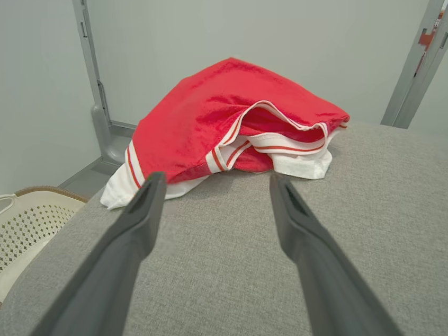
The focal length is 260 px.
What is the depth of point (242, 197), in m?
0.277
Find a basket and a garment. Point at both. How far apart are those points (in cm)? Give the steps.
Basket: at (3, 234), depth ~ 60.4 cm
Garment: at (215, 117), depth ~ 29.6 cm
Gap in the image plane ~ 54.4 cm
Depth gap = 60.4 - 29.6 = 30.8 cm
Distance = sqrt(gap in the image plane**2 + depth gap**2) = sqrt(54.4**2 + 30.8**2) = 62.5 cm
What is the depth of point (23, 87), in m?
0.551
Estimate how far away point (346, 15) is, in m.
0.627
